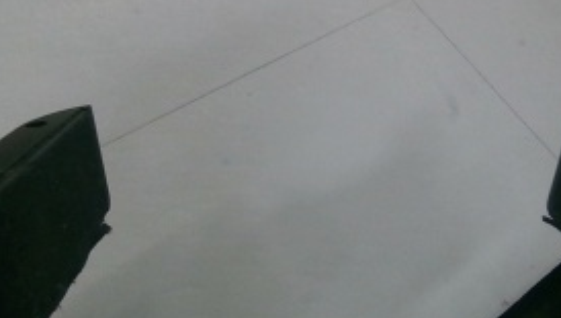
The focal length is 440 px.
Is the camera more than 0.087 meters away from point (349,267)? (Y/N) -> Y
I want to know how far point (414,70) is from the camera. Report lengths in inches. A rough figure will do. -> 6 inches
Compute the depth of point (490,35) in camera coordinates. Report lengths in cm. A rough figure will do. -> 16 centimeters
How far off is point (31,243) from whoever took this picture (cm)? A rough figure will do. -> 6 centimeters
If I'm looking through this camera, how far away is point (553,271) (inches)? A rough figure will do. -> 5 inches
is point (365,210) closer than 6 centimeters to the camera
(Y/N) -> N
